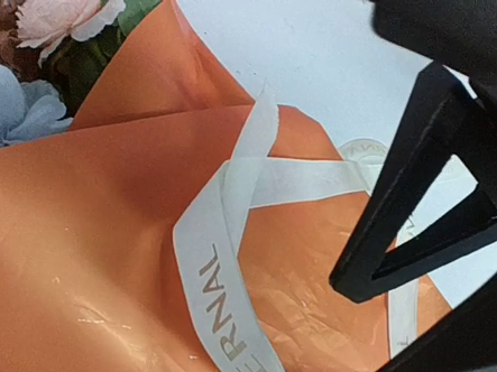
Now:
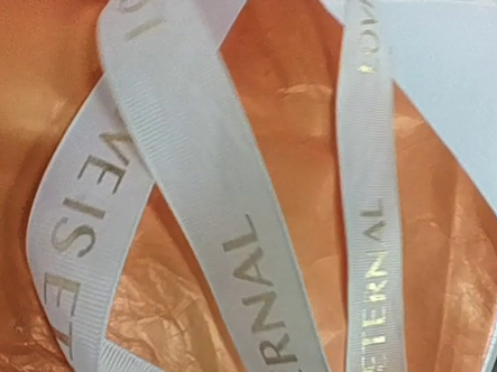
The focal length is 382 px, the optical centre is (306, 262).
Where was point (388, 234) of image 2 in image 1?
hidden
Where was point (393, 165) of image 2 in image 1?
[415, 313]
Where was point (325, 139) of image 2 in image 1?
[381, 300]
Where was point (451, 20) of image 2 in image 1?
[446, 197]
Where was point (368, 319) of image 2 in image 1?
out of view
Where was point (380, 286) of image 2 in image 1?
out of view
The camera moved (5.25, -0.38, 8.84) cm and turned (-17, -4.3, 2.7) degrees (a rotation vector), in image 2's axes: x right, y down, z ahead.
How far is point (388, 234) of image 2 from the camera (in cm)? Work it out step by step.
Match in image 1: hidden, so can't triangulate
Depth by eye ~ 13.1 cm
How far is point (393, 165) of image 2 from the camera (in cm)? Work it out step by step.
Match in image 1: (415, 313)
Lens distortion: small
Without the rotation = (415, 313) rotated by (17, 4.3, -2.7) degrees = (447, 193)
Disparity in x = 447 - 393 = 54 px
Pixels from centre = 447 - 306 = 141 px
Depth = (focal length * move right - pixels from centre * move ahead) / disparity = (382 * 5.25 - 141 * 8.84) / 54 = (2005.5 - 1246.44) / 54 = 759.06 / 54 = 14.1 cm
